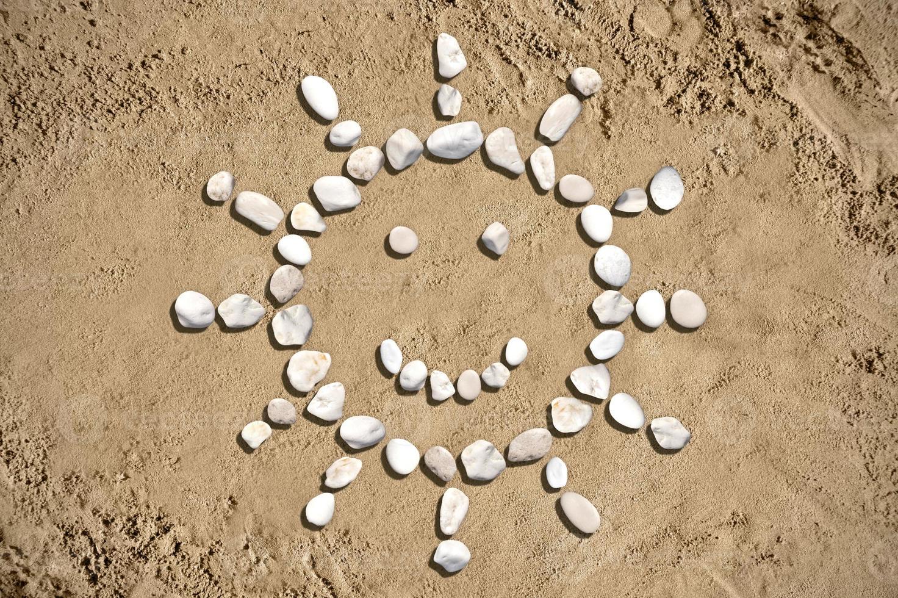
**In three-dimensional space, how far apart are the point at <0, 224> and the sun face made of stones seen at <416, 370>?
1: 31.0 cm
2: 64.5 cm
3: 93.0 cm
4: 44.7 cm**
4: 44.7 cm

**What depth does the camera see the sun face made of stones seen at <416, 370> at?
1: 215.9 cm
2: 120.9 cm
3: 37.9 cm
4: 67.7 cm**
4: 67.7 cm

**depth from camera for the smooth white stone seen at <456, 140>
1: 117.3 cm
2: 67.8 cm**
2: 67.8 cm

